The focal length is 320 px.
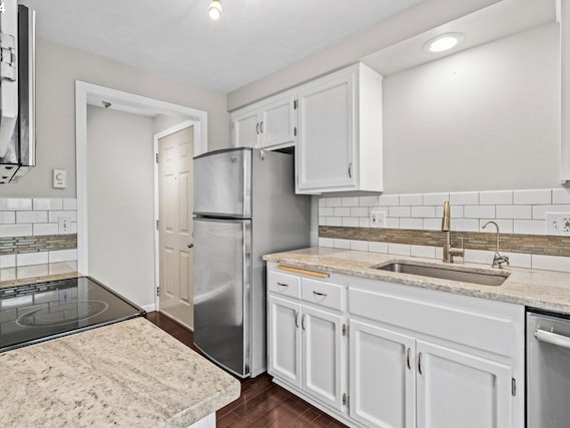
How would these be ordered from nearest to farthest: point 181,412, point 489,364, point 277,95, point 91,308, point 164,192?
point 181,412 → point 91,308 → point 489,364 → point 277,95 → point 164,192

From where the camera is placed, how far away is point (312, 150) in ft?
7.48

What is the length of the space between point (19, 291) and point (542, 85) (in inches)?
103

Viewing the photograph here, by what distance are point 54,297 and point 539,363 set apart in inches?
70.2

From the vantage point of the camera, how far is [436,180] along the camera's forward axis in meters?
2.01

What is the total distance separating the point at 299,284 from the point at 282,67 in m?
1.68

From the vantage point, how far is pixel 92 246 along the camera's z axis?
3.14m

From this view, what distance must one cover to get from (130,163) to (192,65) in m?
1.53

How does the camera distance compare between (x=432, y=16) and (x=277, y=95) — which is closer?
(x=432, y=16)

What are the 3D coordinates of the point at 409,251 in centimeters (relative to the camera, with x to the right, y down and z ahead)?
(81, 24, 208)

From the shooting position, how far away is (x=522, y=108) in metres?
1.70

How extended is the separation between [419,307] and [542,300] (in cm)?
43

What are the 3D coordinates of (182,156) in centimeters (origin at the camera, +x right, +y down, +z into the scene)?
(-106, -59, 325)

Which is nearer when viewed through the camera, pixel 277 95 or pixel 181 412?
pixel 181 412

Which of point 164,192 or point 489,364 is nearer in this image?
point 489,364

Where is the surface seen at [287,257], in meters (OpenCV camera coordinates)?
(0.01, 0.27, 2.00)

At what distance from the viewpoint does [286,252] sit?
232cm

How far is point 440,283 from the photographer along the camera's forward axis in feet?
4.43

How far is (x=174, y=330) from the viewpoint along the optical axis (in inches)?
124

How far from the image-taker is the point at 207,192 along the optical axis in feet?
7.87

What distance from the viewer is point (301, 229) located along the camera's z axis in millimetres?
2520

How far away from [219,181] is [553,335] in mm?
1943

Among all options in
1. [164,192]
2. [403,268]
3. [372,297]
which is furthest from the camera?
[164,192]
